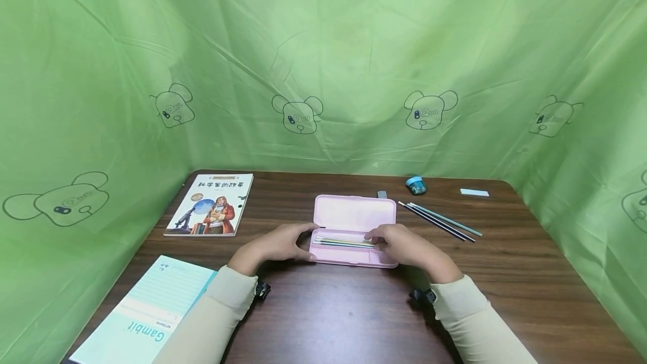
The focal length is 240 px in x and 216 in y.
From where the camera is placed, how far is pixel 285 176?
0.754 metres

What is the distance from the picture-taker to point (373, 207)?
1.914ft

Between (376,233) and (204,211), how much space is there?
0.445 metres

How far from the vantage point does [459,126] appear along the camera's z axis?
59.6 cm

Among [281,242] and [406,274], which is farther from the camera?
[406,274]

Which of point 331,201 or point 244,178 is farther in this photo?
point 244,178

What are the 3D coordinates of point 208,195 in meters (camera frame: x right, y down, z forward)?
(-0.328, 0.044, 0.660)

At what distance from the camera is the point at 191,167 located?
719 millimetres

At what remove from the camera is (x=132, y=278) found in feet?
1.644

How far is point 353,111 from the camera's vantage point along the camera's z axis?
560 mm

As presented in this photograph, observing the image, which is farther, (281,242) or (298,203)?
(298,203)

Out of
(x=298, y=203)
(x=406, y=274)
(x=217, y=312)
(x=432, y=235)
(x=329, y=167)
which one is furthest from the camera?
(x=329, y=167)

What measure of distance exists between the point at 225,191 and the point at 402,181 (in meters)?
0.532

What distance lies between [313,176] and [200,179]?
0.343 m

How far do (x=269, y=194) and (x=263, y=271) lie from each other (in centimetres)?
23.5

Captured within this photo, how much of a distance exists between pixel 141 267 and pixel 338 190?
51.4 cm

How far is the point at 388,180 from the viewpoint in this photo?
0.737 m

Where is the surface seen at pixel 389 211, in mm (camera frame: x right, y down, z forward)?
(159, 82, 582)

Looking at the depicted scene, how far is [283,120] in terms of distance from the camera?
1.932ft

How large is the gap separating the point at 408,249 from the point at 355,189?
0.307 meters

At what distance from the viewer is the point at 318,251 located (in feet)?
1.764

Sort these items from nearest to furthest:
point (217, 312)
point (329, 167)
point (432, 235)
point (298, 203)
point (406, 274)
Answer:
1. point (217, 312)
2. point (406, 274)
3. point (432, 235)
4. point (298, 203)
5. point (329, 167)

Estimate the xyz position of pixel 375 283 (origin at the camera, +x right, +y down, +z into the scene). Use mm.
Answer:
(105, 239, 497)
